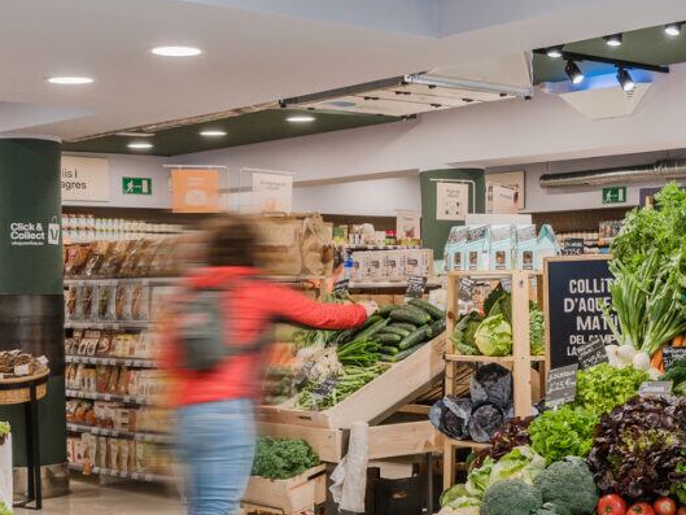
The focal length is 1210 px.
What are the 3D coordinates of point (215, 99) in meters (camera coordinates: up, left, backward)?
(1.11, 0.89, -8.78)

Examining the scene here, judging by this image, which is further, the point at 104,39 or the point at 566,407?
the point at 104,39

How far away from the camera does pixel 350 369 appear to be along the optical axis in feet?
20.7

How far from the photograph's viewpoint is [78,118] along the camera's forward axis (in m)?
9.18

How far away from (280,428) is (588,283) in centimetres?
181

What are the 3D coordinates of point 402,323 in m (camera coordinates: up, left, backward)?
(-0.37, -0.33, -6.66)

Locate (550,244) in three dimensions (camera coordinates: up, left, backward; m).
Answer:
(0.08, -1.24, -7.21)

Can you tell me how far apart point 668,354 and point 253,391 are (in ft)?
6.33

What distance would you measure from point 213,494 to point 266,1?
236 cm

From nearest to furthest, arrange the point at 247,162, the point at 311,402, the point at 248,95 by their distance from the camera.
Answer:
1. the point at 311,402
2. the point at 248,95
3. the point at 247,162

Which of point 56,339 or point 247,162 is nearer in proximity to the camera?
point 56,339

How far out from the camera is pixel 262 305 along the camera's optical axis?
5.21 meters

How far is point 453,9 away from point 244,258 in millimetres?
2105

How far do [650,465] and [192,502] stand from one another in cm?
269

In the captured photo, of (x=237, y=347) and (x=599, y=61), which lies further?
(x=599, y=61)

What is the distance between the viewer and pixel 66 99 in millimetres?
8704

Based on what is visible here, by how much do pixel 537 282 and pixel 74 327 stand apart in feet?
17.9

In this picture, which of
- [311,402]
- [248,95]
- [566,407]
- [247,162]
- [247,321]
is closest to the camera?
[566,407]

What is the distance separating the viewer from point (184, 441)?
5264mm

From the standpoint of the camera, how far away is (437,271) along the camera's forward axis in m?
10.9

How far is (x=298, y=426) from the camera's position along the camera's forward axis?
19.7 feet

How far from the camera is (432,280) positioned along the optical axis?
10340 millimetres

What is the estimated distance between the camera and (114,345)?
10113 mm
